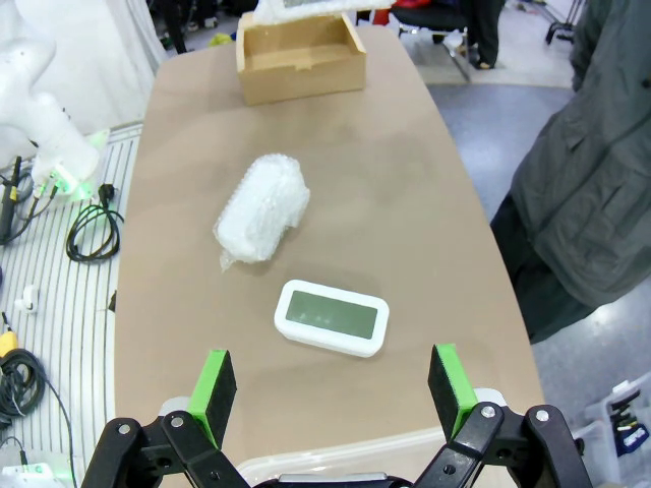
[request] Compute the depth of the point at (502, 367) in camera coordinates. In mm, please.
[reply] 447 mm.
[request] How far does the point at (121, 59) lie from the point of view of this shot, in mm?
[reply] 1492 mm.
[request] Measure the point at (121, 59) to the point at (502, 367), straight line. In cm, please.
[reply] 200.0 cm.
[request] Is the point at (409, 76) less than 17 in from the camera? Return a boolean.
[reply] False
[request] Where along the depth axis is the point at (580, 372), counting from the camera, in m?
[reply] 1.285 m.
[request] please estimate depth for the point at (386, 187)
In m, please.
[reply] 0.586 m.
